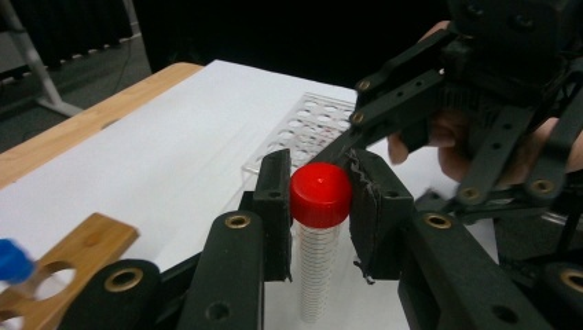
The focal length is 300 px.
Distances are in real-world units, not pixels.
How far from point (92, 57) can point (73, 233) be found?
7.910 ft

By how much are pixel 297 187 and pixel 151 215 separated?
0.859 feet

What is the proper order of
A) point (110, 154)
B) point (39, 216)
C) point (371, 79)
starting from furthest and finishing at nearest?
1. point (110, 154)
2. point (39, 216)
3. point (371, 79)

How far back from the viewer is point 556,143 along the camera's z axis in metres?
0.11

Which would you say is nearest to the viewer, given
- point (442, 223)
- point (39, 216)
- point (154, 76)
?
point (442, 223)

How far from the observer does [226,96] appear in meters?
0.50

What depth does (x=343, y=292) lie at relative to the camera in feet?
0.82

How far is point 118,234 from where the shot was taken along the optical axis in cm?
18.5

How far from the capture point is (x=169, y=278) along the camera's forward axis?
6.4 cm

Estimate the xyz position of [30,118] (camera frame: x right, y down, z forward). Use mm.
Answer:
(-1302, -233, 1480)

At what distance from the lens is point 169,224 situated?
297 millimetres

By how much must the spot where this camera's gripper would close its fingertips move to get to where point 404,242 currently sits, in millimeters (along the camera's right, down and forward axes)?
(18, 11, -42)

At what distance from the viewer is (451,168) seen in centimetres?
18.5

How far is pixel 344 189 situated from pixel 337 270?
7.80 inches

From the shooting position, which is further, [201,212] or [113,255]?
[201,212]

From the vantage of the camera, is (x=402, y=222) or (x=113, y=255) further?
(x=113, y=255)

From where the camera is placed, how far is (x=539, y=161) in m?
0.11

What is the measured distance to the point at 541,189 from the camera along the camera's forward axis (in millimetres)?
108

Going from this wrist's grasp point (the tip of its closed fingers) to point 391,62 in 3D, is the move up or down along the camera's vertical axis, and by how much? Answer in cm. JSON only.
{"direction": "up", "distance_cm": 6.4}

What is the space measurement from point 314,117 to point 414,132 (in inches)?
6.32

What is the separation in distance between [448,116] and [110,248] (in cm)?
21.3

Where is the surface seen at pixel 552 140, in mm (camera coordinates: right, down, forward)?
(99, -9, 112)

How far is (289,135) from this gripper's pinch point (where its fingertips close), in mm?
194

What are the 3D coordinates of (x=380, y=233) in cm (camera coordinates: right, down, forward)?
(2.2, 1.7, 7.4)

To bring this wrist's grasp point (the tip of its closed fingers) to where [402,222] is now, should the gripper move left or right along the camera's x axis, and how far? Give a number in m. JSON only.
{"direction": "right", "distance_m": 0.017}

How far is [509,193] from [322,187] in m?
0.08

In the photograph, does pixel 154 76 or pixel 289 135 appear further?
pixel 154 76
